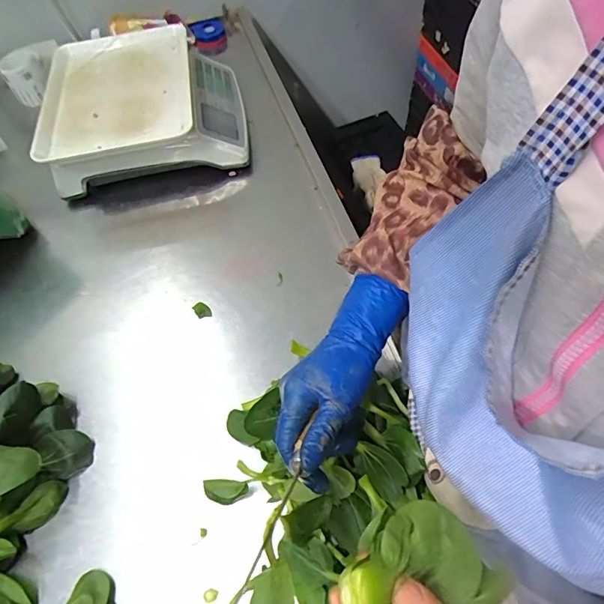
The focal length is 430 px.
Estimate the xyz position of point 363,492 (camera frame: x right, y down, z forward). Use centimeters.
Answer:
(5.2, 16.1, 36.5)

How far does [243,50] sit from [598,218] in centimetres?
79.6

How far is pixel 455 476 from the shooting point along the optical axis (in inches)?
10.22

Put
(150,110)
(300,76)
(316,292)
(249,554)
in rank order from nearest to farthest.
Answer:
1. (249,554)
2. (316,292)
3. (150,110)
4. (300,76)

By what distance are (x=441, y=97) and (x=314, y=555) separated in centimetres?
97.0

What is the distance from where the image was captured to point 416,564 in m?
0.228

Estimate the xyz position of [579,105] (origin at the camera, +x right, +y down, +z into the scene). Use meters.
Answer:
(0.108, -0.077, 0.168)

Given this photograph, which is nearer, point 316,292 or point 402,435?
point 402,435

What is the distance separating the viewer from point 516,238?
0.667ft

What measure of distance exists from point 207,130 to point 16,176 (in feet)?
1.136

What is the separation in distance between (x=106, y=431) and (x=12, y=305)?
21.8 centimetres

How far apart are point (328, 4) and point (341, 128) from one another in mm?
261

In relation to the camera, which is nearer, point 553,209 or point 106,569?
point 553,209

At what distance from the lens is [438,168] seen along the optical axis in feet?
1.188

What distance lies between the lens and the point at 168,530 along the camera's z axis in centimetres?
39.5

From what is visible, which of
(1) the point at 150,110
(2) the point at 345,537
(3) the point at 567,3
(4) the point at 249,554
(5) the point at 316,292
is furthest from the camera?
(1) the point at 150,110

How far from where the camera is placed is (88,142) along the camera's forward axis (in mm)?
553

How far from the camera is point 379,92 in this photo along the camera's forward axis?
1.061 meters

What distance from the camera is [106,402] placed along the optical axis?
1.546ft

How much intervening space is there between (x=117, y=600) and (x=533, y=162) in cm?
45.1

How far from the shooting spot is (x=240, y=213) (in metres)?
0.618

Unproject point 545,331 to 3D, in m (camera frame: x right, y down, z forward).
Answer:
(0.119, 0.015, 0.212)
